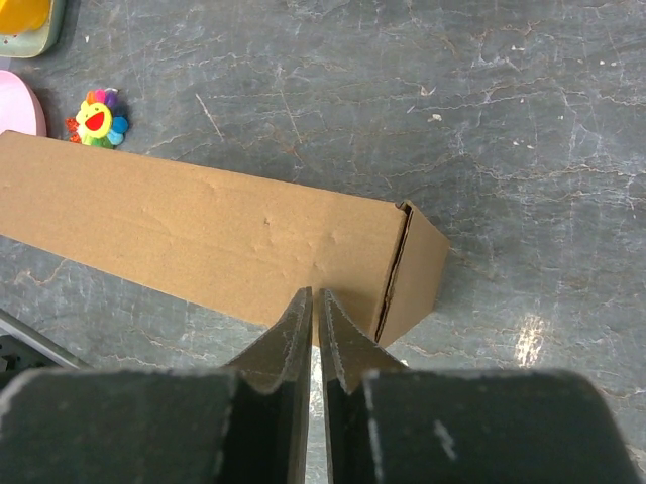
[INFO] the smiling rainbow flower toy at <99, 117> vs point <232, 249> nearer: Point <232, 249>.
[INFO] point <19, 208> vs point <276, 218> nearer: Point <276, 218>.
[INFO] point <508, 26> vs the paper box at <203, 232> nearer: The paper box at <203, 232>.
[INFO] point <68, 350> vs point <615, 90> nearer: Point <615, 90>.
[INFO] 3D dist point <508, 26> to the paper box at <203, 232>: 29 centimeters.
